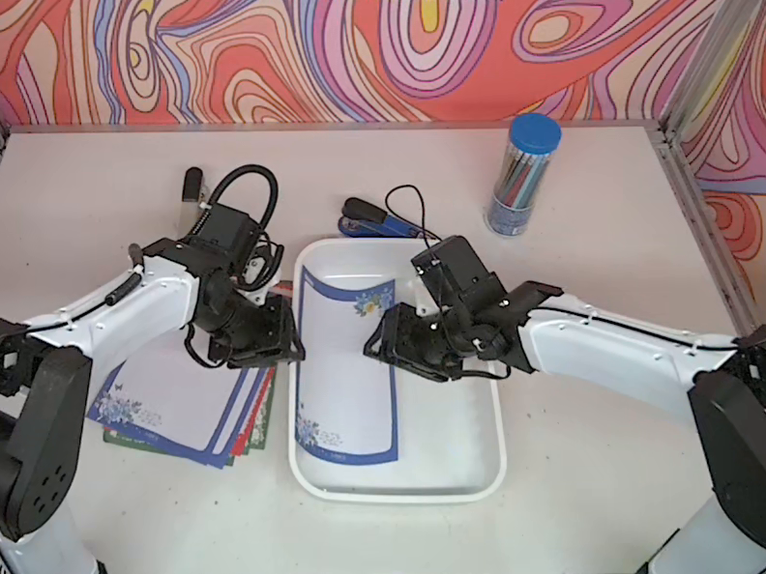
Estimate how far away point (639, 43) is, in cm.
115.4
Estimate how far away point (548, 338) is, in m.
0.62
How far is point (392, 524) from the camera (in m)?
0.82
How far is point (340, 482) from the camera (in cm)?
86.4
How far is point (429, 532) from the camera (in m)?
0.82
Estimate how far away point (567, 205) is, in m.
1.12
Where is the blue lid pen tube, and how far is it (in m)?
(535, 141), 0.944 m
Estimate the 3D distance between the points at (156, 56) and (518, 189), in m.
0.61
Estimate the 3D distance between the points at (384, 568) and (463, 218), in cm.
51.0
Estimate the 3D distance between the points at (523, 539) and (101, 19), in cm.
92.7
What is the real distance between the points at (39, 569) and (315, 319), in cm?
49.2
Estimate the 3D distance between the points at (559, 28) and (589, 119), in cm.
22.5
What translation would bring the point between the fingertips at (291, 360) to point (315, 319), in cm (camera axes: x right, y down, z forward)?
3.2, -3.6, 9.4
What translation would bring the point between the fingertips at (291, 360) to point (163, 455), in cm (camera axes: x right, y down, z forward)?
-15.6, 11.2, -1.8
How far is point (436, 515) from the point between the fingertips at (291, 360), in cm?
24.7
